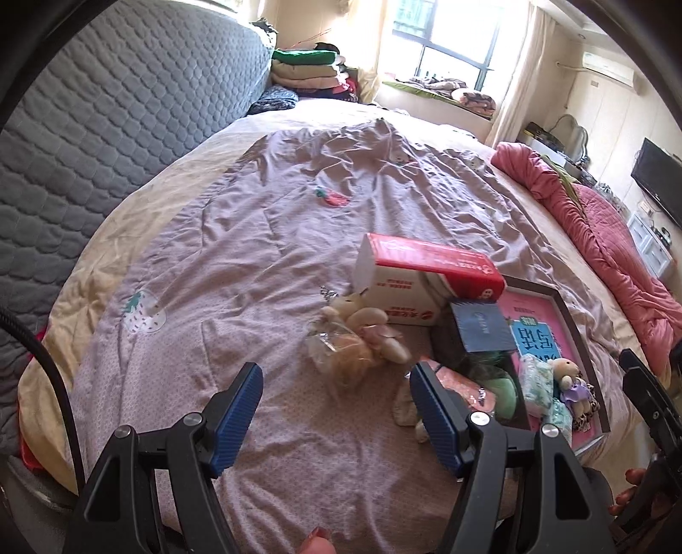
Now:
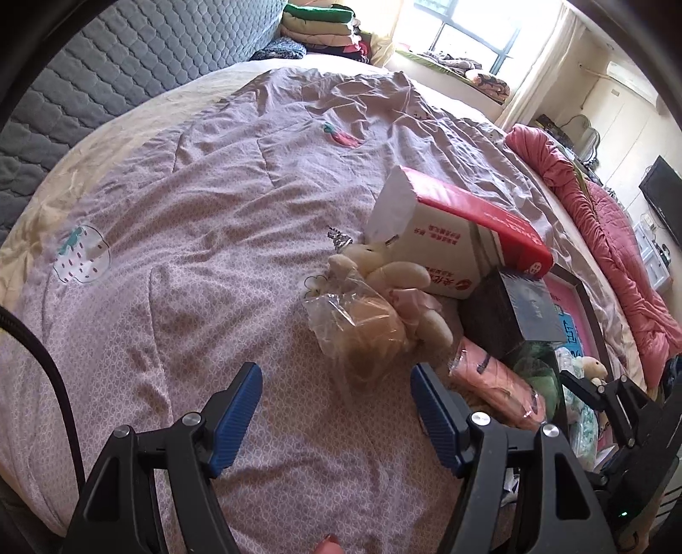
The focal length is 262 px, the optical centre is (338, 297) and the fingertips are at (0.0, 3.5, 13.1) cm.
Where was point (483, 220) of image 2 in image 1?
[431, 267]
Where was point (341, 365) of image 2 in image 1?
[330, 377]
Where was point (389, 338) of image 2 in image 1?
[359, 358]
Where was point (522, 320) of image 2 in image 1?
[467, 338]
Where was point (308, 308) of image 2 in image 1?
[308, 343]
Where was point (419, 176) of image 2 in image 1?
[382, 240]
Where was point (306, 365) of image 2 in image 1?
[310, 379]
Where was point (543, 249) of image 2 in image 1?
[495, 276]
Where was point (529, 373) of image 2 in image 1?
[485, 377]
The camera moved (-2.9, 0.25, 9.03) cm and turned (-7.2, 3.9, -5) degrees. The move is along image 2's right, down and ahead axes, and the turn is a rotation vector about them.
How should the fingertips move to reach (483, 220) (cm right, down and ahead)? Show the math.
Same point in image 1: (431, 267)
Lens distortion: too large to triangulate
Depth ~ 17.7 cm
Right of the camera ~ 11.4 cm
Down from the camera ~ -6.1 cm
Offset = (right, down, depth) - fingertips = (11.4, -6.1, 17.7) - (0.0, 3.5, 13.1) = (11.4, -9.6, 4.6) cm
Would closing now pinch that exact spot? no
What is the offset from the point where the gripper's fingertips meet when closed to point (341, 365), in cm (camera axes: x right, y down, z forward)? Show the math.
Same point in image 1: (330, 377)
Lens distortion: small
With the camera's turn undone = (330, 377) rotated by (7.2, -3.9, 5) degrees = (307, 341)
Parallax in x = 307 - 341 = -34 px
Pixels from centre = 307 - 338 = -31 px
Depth = (focal length * move right - pixels from centre * move ahead) / parallax = (262 * (-2.9) - (-31) * 9.03) / (-34) = (-759.8 - (-279.93)) / (-34) = -479.87 / (-34) = 14.1 cm
Right of the camera = (x - centre x) * depth / focal length = (341 - 338) * 14.1 / 262 = 0.2 cm
Down from the camera = (y - centre y) * depth / focal length = (365 - 297) * 14.1 / 262 = 3.7 cm
Offset = (right, down, depth) - fingertips = (0.2, 3.7, 14.1) - (0.0, 3.5, 13.1) = (0.2, 0.2, 1.0) cm
Would closing now pinch that exact spot? maybe
